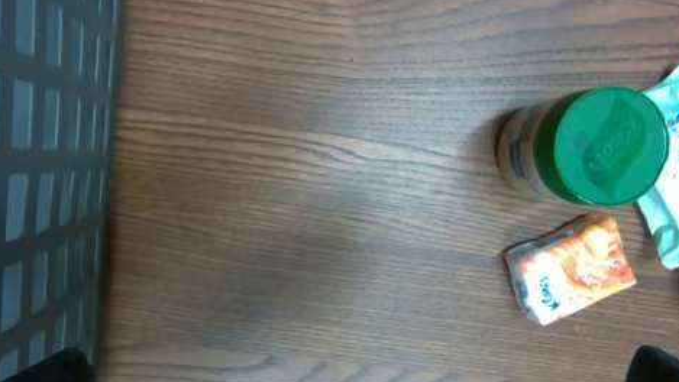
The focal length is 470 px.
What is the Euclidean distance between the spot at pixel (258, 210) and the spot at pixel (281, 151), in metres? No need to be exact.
0.04 metres
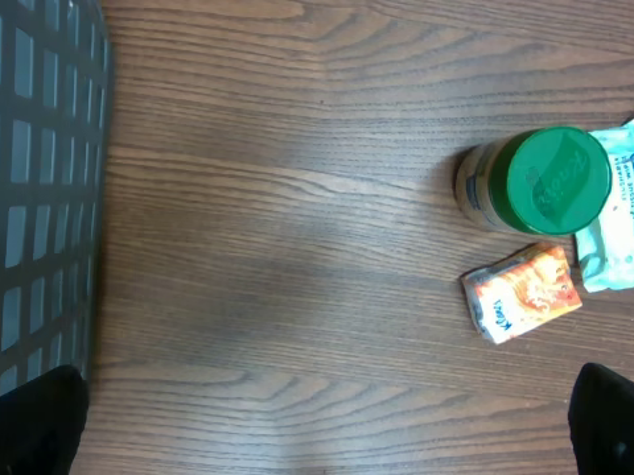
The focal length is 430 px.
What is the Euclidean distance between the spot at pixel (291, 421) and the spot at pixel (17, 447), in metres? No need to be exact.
0.30 metres
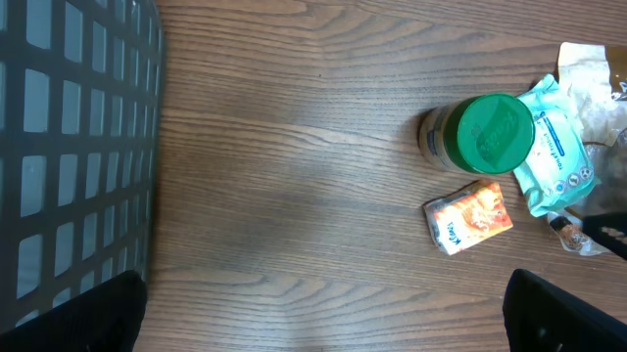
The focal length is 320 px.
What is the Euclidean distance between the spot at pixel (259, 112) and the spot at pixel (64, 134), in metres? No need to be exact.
0.18 metres
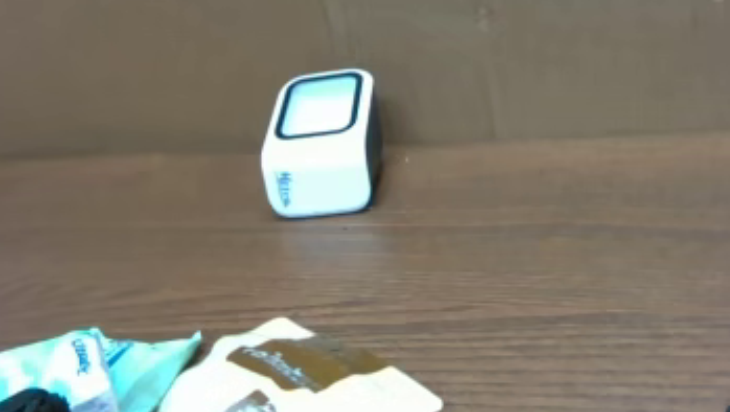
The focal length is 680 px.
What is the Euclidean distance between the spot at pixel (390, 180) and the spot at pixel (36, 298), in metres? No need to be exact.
0.30 metres
